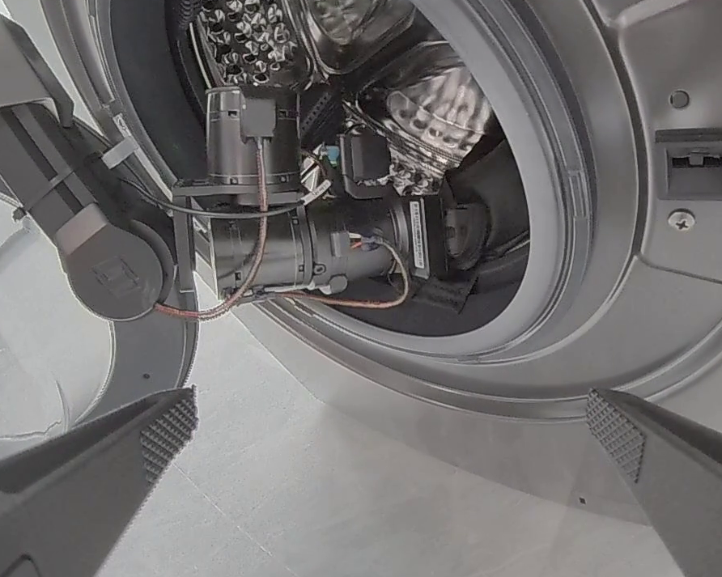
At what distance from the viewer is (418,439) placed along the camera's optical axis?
1.722ft

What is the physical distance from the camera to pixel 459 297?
289mm

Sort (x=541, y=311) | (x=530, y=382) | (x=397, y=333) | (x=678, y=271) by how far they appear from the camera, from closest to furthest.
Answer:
1. (x=678, y=271)
2. (x=541, y=311)
3. (x=530, y=382)
4. (x=397, y=333)

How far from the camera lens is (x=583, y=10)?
0.265ft

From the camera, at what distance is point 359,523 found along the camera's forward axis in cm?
54.4

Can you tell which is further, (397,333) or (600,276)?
(397,333)

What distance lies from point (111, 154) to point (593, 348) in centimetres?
37.4

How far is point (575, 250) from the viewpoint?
14.3 cm

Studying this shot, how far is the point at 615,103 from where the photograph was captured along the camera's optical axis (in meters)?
0.096

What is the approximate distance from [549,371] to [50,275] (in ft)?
1.287

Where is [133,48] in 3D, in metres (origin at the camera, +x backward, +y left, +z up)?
(-0.231, 0.157, 0.152)

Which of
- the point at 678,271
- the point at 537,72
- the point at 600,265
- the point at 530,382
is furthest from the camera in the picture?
the point at 530,382

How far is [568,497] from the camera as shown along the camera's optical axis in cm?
41.0

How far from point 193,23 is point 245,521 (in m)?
0.655

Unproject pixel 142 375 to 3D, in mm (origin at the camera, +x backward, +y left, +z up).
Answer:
(-422, 226, -98)

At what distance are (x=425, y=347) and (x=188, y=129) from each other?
0.251m

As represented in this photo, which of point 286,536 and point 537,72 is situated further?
point 286,536

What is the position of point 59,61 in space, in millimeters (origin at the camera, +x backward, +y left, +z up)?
(-275, 260, 175)

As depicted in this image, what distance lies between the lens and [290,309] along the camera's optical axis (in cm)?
41.1

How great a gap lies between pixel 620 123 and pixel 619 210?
0.109 feet

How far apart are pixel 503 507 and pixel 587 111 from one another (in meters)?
0.500

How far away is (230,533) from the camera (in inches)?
23.96

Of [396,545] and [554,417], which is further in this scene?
[396,545]
